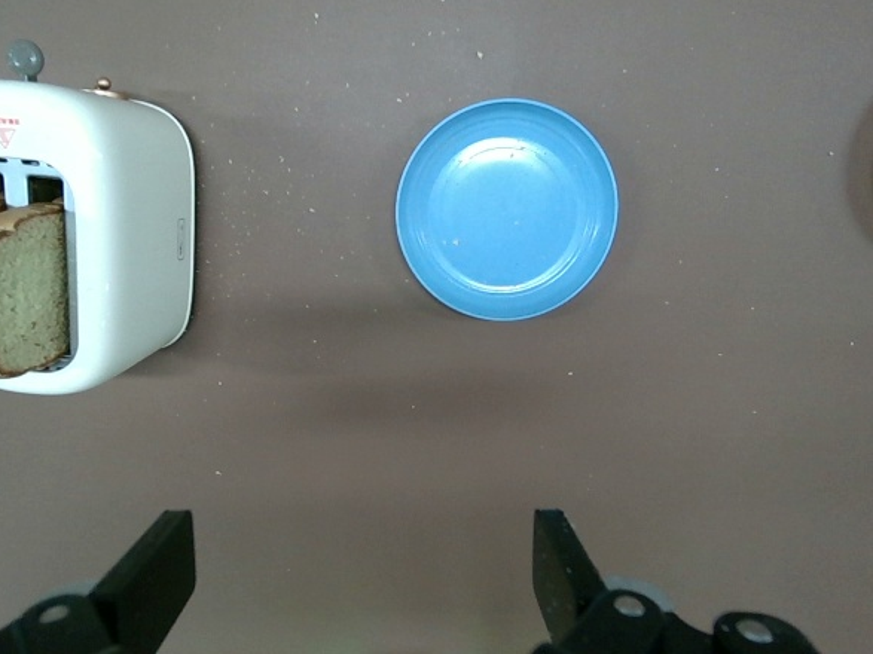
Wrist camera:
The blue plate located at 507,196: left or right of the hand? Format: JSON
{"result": "right"}
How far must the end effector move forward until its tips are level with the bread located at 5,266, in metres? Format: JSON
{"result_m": 0.193}
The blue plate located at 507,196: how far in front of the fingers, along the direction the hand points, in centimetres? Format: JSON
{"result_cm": 38.0}
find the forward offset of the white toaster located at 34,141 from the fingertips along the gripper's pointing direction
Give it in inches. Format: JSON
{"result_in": 9.0}
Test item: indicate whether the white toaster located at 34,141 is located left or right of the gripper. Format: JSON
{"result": "left"}
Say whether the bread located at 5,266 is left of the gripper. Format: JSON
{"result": true}
